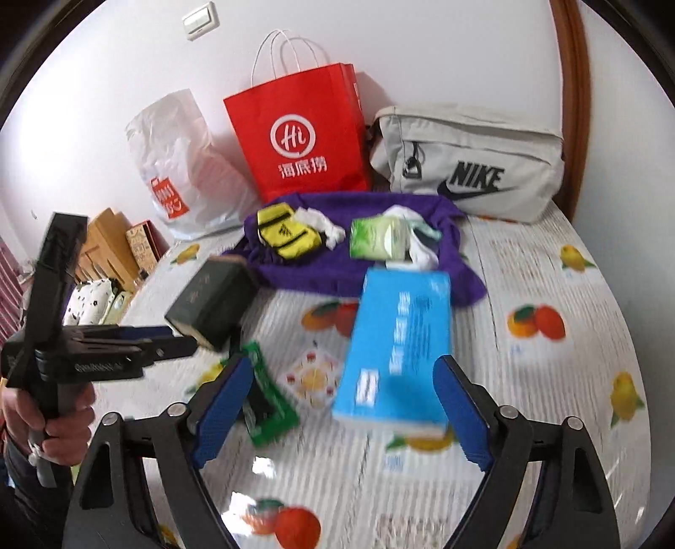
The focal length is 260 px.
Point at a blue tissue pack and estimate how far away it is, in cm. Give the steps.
Position in the image: (401, 332)
Opposite edges: (349, 349), (445, 355)
Span in the image = √((445 − 349)² + (355 − 349)²) = 96 px
Physical span ≈ 7.9 cm
Depth = focal length × physical span / span in the image = 260 × 7.9 / 96 = 21.4 cm
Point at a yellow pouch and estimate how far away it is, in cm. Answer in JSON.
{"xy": [291, 239], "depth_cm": 38.4}
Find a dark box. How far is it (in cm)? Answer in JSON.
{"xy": [211, 305], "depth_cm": 28.5}
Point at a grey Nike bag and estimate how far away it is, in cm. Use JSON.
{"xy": [500, 166], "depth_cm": 32.6}
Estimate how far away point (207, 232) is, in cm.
50.4
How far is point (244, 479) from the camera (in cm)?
18.9
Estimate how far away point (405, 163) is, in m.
0.394
